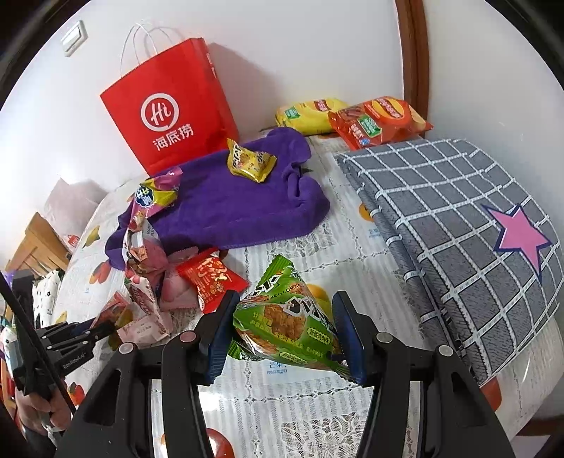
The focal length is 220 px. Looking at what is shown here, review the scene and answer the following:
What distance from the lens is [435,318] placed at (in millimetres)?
140

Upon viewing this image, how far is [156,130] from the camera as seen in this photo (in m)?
0.34

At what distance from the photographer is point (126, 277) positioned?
178 mm

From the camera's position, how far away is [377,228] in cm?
22.4

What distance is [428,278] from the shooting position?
0.499 ft

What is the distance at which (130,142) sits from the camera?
13.67 inches

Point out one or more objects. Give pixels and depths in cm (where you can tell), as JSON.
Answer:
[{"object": "green snack packet", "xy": [285, 324], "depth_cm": 8.7}, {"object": "towel", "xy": [239, 204], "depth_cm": 30.2}, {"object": "red paper bag", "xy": [169, 116], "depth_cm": 32.7}, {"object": "pink star", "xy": [523, 235]}]

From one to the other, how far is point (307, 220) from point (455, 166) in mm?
246

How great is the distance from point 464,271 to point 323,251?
14.5cm

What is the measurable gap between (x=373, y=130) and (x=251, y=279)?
11.94 inches

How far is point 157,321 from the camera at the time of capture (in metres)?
0.20

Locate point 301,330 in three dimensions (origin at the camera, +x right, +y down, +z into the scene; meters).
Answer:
(0.007, 0.039, 0.087)

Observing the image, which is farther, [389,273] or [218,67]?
[218,67]

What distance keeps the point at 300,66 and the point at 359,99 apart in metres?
0.18

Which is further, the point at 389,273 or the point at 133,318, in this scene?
the point at 133,318

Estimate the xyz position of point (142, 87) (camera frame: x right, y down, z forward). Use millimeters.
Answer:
(-268, -284, 262)

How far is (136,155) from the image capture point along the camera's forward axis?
0.38 meters

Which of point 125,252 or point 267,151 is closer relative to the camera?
point 125,252
